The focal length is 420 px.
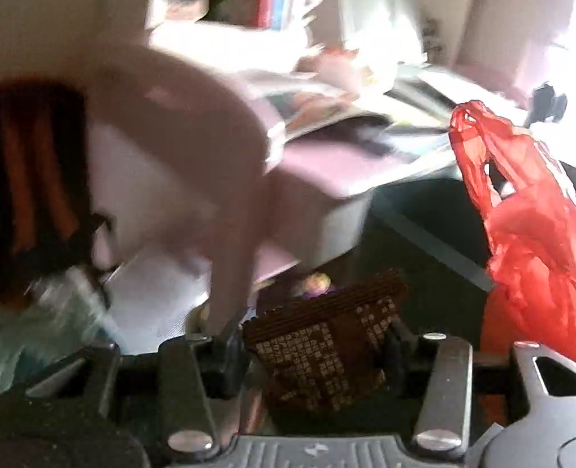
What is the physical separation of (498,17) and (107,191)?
1298 mm

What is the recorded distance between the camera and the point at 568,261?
5.22 inches

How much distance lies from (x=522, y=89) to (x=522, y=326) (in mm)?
1386

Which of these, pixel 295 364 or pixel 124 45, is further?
pixel 124 45

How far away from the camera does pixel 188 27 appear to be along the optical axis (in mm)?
568

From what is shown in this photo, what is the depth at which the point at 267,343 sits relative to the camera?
0.122 m

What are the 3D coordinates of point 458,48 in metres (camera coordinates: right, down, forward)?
(0.564, -0.620, 1.239)

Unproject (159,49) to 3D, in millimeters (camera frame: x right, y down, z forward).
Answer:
(-163, -226, 474)

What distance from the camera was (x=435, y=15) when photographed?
123.4 centimetres

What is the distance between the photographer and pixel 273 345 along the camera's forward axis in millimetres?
123

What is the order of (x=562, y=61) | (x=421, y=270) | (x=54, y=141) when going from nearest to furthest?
(x=421, y=270) < (x=54, y=141) < (x=562, y=61)

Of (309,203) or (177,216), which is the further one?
(177,216)

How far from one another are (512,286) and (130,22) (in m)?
0.632

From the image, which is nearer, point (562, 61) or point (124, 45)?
point (124, 45)

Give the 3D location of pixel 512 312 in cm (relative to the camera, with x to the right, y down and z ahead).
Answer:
(8.7, 3.2, 14.7)

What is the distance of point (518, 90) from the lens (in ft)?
3.879

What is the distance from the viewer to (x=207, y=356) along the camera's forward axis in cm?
10.1

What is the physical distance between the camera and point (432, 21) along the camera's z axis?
123.5 cm

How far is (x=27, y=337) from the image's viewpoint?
57.9cm

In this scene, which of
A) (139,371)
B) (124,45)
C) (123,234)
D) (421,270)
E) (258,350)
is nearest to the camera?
(139,371)

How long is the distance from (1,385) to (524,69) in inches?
63.49

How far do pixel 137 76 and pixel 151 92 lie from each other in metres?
0.036

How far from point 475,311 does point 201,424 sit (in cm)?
26.6
